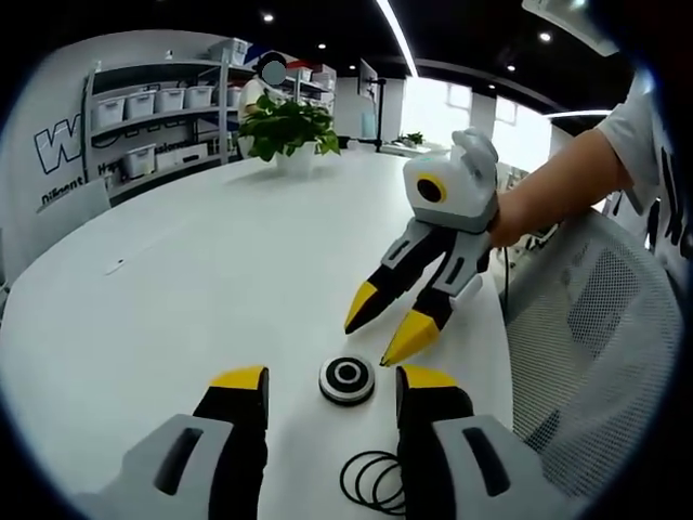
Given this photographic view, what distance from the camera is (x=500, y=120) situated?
3.54 meters

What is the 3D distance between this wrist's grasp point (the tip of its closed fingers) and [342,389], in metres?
0.04

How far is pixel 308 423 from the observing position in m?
0.14

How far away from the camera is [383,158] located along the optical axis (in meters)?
1.32

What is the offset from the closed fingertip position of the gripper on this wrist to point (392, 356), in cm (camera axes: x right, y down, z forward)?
(3.2, 0.8, 3.9)

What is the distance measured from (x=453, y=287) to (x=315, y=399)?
0.14 metres

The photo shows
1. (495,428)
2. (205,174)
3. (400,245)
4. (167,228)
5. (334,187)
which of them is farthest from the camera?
(205,174)

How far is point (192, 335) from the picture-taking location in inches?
7.53

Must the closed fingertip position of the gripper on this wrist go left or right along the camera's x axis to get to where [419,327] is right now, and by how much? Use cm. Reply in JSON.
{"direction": "right", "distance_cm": 5.1}

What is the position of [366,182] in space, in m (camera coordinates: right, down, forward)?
(0.077, -0.273, 0.725)

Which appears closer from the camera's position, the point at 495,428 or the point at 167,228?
the point at 495,428

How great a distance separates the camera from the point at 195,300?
23.2cm

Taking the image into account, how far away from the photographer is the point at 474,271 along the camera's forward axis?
0.500 ft

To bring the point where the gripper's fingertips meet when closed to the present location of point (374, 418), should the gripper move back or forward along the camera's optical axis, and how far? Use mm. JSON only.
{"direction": "forward", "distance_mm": 29}

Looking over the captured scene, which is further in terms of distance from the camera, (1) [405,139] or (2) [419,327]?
(1) [405,139]

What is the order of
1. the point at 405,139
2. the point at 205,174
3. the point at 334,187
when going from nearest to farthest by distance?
1. the point at 334,187
2. the point at 205,174
3. the point at 405,139

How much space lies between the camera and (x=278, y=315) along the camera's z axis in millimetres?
228

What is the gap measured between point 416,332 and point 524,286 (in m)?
0.22

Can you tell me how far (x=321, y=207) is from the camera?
1.640 feet

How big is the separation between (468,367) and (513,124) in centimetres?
593.6

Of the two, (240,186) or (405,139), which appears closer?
(240,186)

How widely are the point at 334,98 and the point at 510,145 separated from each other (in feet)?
13.38

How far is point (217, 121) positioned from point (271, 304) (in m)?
3.00

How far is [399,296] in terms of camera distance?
0.706 ft

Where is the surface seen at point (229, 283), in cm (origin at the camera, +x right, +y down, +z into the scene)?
(-14.4, 2.3, 26.5)

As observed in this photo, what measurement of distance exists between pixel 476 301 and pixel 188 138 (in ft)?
10.13

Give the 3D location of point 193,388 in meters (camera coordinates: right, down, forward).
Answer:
(-0.128, 0.106, 0.145)
